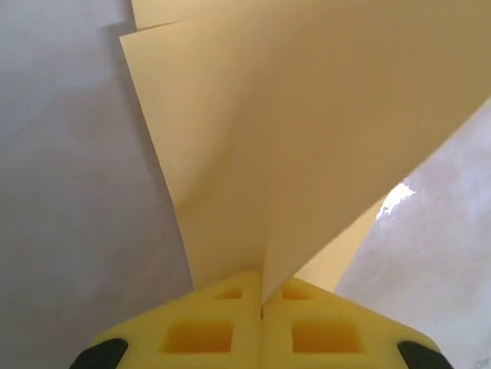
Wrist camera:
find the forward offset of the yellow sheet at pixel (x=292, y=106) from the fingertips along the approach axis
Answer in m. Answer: 0.016
